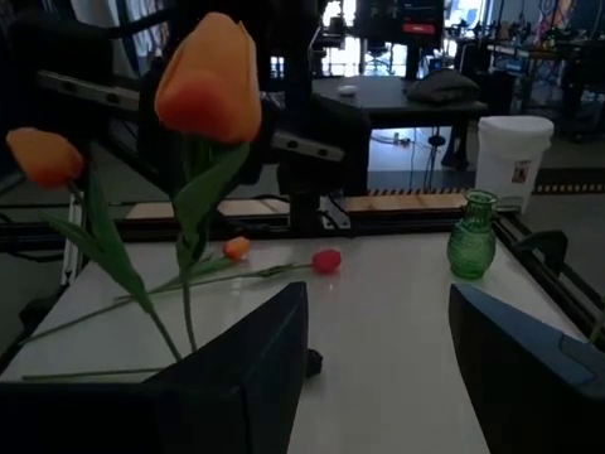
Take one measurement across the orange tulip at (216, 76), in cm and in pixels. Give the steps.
Real span: about 2.9 cm
Edge pixels: (169, 64), (258, 87)
Apparent span = sqrt((258 - 169)^2 + (87 - 64)^2) = 92 px
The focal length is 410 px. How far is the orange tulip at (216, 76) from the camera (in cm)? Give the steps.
Distance from the camera = focal length * real span / apparent span = 410 * 2.9 / 92 = 12.9 cm
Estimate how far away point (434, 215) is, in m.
0.83
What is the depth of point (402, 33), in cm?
116.1
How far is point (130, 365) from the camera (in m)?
0.48
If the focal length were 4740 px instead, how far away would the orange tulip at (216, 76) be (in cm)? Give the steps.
Distance from the camera = focal length * real span / apparent span = 4740 * 2.9 / 92 = 149.4 cm
